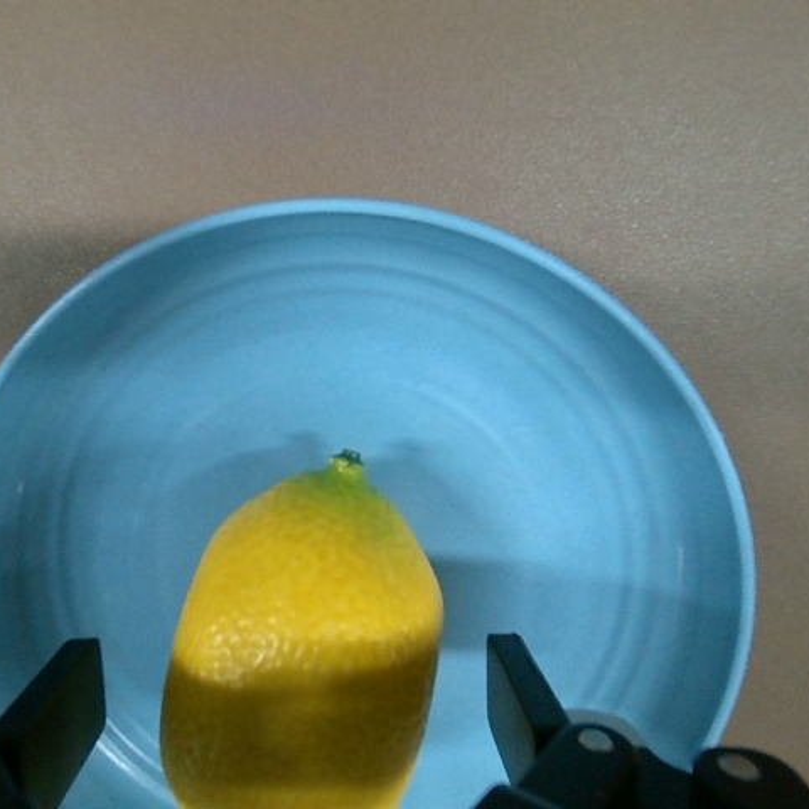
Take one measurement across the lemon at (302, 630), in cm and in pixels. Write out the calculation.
Actual size ~ 5.5 cm
Endpoints: (177, 630), (442, 630)
Size in pixels = 442 - 177 = 265 px
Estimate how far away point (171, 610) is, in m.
0.182
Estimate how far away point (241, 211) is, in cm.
14.2
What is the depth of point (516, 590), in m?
0.174
